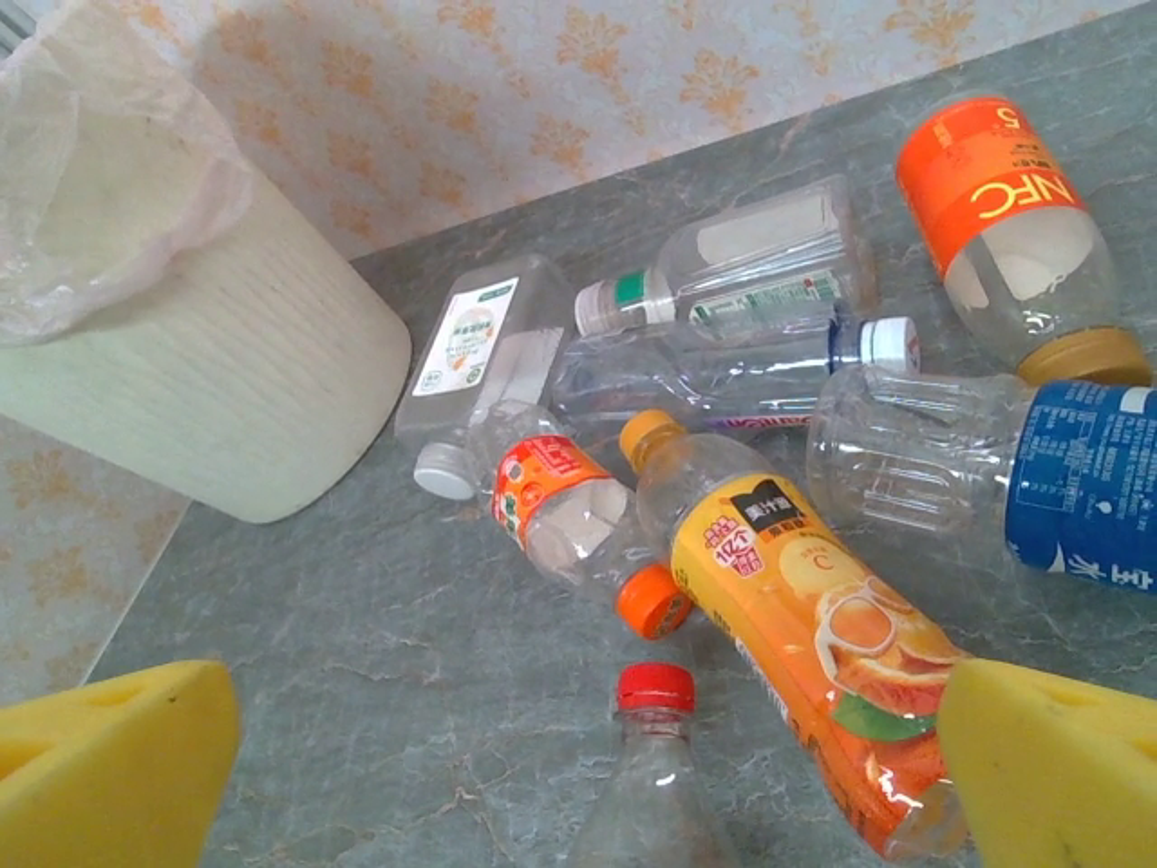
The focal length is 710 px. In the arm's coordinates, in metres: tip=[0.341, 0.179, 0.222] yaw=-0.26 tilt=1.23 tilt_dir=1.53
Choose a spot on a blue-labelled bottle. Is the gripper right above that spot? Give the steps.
Blue-labelled bottle: pixel (1085, 489)
Spot straight below the gripper: below the image
Error right in the image ≈ 0.085 m
Error up in the image ≈ 0.088 m
Image right, in the arm's axes = (cos(yaw), sin(yaw)) = (cos(-0.26), sin(-0.26)) = (0.966, -0.257)
Image up, in the arm's axes = (-sin(yaw), cos(yaw)) = (0.257, 0.966)
Move = error right × image right + error up × image up = 0.085 × (0.966, -0.257) + 0.088 × (0.257, 0.966) = (0.105, 0.063) m
Goal = tip + move = (0.341, 0.179) + (0.105, 0.063) = (0.446, 0.242) m
Distance to move = √(0.105² + 0.063²) = 0.122 m
Lined up (within 0.02 m)? 0.122 ≥ 0.02, so no
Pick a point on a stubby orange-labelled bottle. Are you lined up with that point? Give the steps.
Stubby orange-labelled bottle: pixel (570, 516)
Spot straight below the gripper: below the image
Error right in the image ≈ -0.102 m
Error up in the image ≈ 0.150 m
Image right, in the arm's axes = (cos(yaw), sin(yaw)) = (cos(-0.26), sin(-0.26)) = (0.966, -0.257)
Image up, in the arm's axes = (-sin(yaw), cos(yaw)) = (0.257, 0.966)
Move = error right × image right + error up × image up = -0.102 × (0.966, -0.257) + 0.150 × (0.257, 0.966) = (-0.060, 0.171) m
Goal = tip + move = (0.341, 0.179) + (-0.060, 0.171) = (0.281, 0.350) m
Distance to move = √((-0.060)² + 0.171²) = 0.181 m
Lined up (within 0.02 m)? 0.181 ≥ 0.02, so no
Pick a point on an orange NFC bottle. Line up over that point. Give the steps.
Orange NFC bottle: pixel (1000, 199)
Spot straight below the gripper: below the image
Error right in the image ≈ 0.110 m
Error up in the image ≈ 0.221 m
Image right, in the arm's axes = (cos(yaw), sin(yaw)) = (cos(-0.26), sin(-0.26)) = (0.966, -0.257)
Image up, in the arm's axes = (-sin(yaw), cos(yaw)) = (0.257, 0.966)
Move = error right × image right + error up × image up = 0.110 × (0.966, -0.257) + 0.221 × (0.257, 0.966) = (0.163, 0.185) m
Goal = tip + move = (0.341, 0.179) + (0.163, 0.185) = (0.504, 0.364) m
Distance to move = √(0.163² + 0.185²) = 0.247 m
Lined up before the move (within 0.02 m)? 0.247 ≥ 0.02, so no
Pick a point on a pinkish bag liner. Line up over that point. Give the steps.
Pinkish bag liner: pixel (136, 190)
Spot straight below the gripper: below the image
Error right in the image ≈ -0.270 m
Error up in the image ≈ 0.318 m
Image right, in the arm's axes = (cos(yaw), sin(yaw)) = (cos(-0.26), sin(-0.26)) = (0.966, -0.257)
Image up, in the arm's axes = (-sin(yaw), cos(yaw)) = (0.257, 0.966)
Move = error right × image right + error up × image up = -0.270 × (0.966, -0.257) + 0.318 × (0.257, 0.966) = (-0.179, 0.377) m
Goal = tip + move = (0.341, 0.179) + (-0.179, 0.377) = (0.162, 0.556) m
Distance to move = √((-0.179)² + 0.377²) = 0.417 m
Lined up before the move (within 0.02 m)? 0.417 ≥ 0.02, so no
